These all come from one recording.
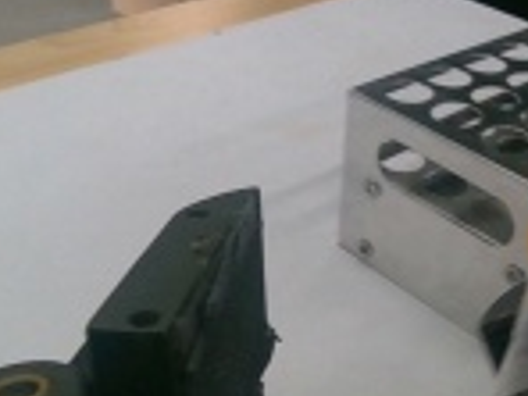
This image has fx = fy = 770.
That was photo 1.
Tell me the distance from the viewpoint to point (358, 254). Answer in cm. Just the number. 32.1
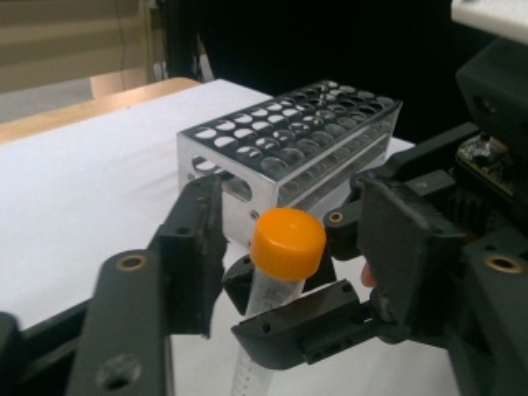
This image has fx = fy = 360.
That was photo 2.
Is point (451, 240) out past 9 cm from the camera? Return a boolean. False
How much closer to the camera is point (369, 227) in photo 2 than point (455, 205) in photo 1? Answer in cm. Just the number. 18.3
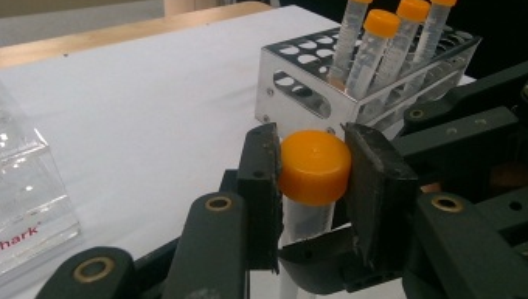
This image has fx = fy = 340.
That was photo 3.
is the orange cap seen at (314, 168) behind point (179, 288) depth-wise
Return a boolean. True
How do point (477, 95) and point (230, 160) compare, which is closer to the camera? point (477, 95)
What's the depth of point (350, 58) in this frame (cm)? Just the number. 28.9
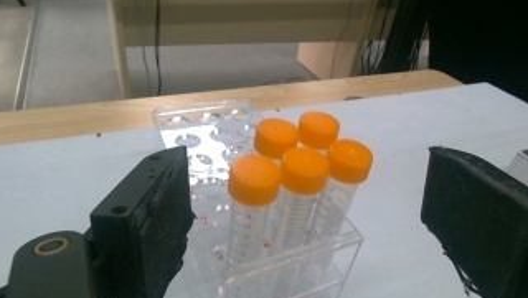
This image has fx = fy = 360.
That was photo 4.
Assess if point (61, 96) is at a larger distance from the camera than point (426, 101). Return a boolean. True
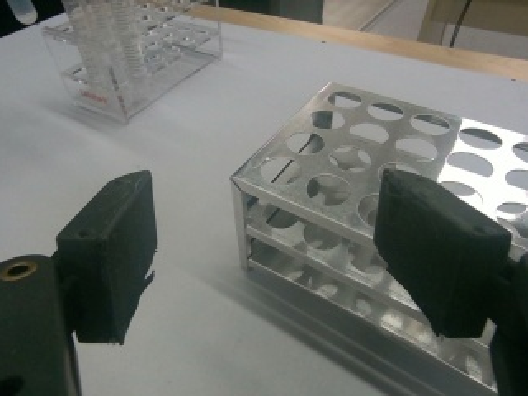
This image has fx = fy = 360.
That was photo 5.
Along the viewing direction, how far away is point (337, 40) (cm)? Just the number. 48.1
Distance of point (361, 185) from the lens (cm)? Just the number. 15.6
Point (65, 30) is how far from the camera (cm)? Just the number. 30.2
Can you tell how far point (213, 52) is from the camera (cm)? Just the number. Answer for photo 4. 238.8
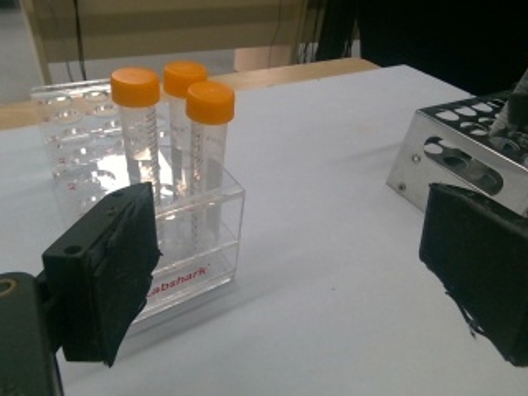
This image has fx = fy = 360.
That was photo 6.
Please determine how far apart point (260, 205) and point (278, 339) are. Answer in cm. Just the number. 11.2
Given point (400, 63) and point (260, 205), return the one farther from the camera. point (400, 63)
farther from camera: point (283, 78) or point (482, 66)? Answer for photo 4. point (283, 78)
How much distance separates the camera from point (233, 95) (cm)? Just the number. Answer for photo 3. 35.7
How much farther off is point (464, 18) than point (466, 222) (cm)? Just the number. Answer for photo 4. 118.5
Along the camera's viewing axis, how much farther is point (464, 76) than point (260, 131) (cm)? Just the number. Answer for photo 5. 6.2
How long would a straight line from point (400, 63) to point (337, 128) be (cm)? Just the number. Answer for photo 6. 107.6
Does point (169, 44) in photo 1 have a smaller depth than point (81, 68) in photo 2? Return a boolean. True
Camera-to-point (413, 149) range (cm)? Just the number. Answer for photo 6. 29.4
